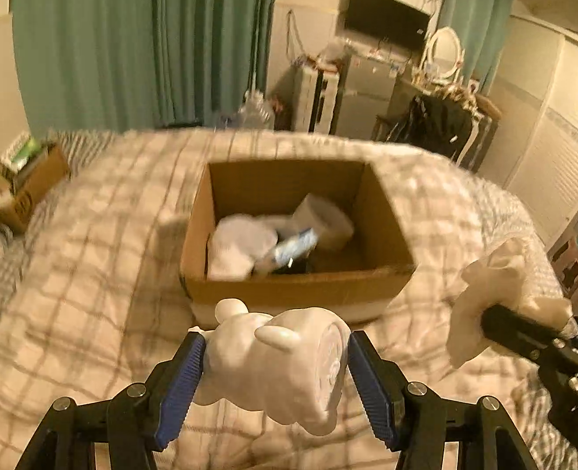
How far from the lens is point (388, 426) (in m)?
0.06

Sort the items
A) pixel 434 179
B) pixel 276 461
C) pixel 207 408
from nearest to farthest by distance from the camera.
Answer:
pixel 276 461
pixel 207 408
pixel 434 179

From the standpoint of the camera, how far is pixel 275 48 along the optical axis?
175.9 centimetres

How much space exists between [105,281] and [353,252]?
333mm

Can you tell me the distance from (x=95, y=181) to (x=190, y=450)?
1.458 feet

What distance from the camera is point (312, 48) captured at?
177.0cm

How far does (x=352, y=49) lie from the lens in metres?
1.65

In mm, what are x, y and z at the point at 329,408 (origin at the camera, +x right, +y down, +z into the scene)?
(16, 67, 89)

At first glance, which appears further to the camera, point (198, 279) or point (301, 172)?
point (301, 172)

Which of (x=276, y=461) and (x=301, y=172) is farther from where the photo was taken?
(x=301, y=172)

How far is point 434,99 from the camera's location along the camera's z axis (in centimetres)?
117.7

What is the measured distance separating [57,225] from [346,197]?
0.44 m

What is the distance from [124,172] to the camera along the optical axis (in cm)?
42.3

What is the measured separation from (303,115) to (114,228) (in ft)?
5.64

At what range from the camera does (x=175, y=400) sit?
2.71 inches

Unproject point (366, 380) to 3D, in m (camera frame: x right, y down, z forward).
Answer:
(0.028, 0.051, 0.083)

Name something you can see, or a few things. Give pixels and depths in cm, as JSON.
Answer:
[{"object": "cardboard box", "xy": [298, 283], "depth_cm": 22.7}, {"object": "white figurine", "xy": [281, 362], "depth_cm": 9.3}, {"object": "blue-and-white packet", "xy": [296, 247], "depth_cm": 31.7}]

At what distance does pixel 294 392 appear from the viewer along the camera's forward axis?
8.9 cm
